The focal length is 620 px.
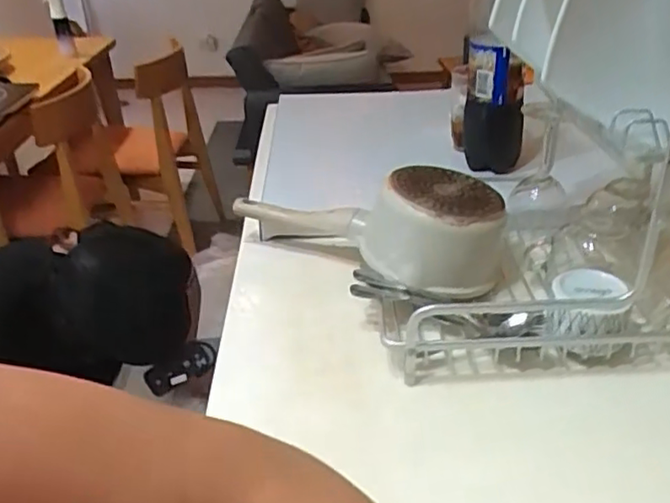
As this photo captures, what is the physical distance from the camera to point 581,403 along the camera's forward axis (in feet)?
1.910

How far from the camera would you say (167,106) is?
6.998 feet

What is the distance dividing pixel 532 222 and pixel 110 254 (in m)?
0.625

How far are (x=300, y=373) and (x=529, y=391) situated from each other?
22.3 centimetres

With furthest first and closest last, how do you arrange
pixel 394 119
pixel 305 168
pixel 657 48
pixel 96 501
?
pixel 305 168
pixel 394 119
pixel 657 48
pixel 96 501

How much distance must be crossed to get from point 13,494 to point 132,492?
0.037 meters

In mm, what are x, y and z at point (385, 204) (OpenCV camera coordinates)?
(55, -51, 667)

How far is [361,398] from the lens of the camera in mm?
582

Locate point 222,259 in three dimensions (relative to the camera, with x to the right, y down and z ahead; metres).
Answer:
(-0.342, 0.022, 1.930)

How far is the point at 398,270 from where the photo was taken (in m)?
0.681

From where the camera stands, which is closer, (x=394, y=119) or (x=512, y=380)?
(x=512, y=380)

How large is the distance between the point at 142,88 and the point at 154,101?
108 millimetres

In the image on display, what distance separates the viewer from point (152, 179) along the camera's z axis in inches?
81.95

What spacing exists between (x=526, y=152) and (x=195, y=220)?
1.891 m

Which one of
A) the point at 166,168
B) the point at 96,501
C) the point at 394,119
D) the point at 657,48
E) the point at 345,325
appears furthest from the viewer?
the point at 166,168

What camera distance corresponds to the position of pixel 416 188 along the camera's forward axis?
685 mm

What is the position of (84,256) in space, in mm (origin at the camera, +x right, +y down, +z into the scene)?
(-363, 6, 937)

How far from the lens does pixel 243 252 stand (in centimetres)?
79.7

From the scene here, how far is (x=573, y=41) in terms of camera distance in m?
0.506

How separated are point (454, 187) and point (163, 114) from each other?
5.097ft

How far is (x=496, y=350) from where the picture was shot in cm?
57.9

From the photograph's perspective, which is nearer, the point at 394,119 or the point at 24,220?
the point at 394,119

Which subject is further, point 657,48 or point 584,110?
point 584,110
